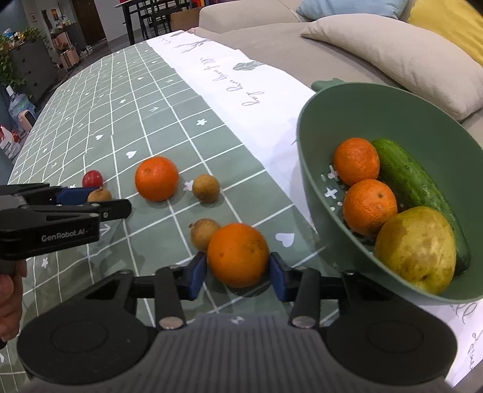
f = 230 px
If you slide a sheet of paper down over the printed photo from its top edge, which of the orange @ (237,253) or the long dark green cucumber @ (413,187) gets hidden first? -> The long dark green cucumber
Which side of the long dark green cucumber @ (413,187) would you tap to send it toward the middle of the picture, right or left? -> Right
